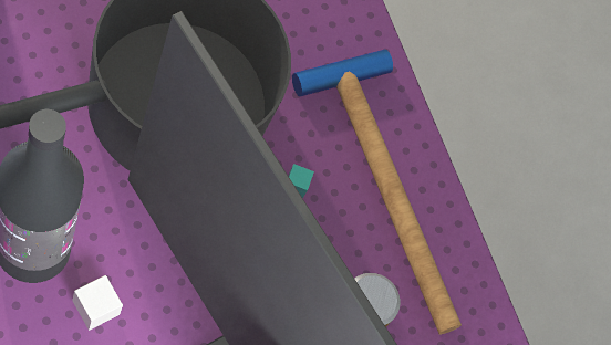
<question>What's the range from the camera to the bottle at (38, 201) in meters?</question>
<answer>~1.22 meters.</answer>
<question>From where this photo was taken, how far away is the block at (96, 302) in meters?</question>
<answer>~1.37 meters.</answer>
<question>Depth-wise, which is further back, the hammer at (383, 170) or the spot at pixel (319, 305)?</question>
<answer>The hammer at (383, 170).</answer>
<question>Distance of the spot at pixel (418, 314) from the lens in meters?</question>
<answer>~1.48 meters.</answer>
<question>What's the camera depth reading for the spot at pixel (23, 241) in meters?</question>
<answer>~1.29 meters.</answer>
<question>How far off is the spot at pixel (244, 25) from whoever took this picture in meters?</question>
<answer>~1.51 meters.</answer>
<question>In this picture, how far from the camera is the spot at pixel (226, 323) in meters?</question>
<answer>~1.24 meters.</answer>
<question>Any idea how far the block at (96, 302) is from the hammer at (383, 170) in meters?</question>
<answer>~0.34 meters.</answer>
